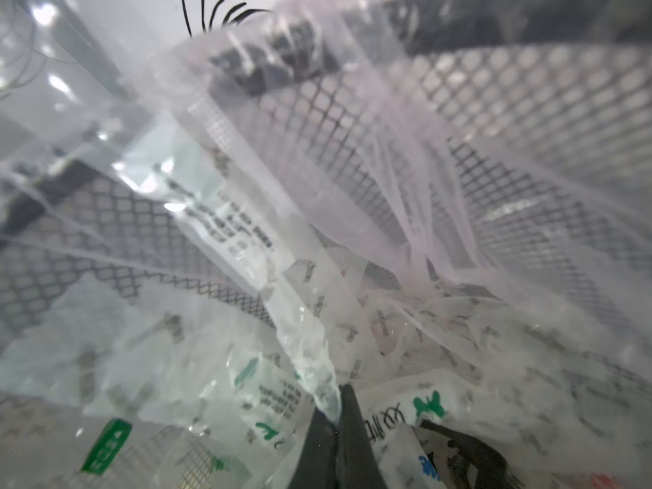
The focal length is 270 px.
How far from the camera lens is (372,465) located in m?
0.061

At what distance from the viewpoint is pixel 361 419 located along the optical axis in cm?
7.6

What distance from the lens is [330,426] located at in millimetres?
73

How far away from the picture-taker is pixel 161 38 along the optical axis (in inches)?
17.95

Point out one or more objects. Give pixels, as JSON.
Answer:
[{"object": "bin liner", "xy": [417, 203]}]

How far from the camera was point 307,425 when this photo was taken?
0.127 metres

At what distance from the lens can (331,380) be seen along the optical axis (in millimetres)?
87
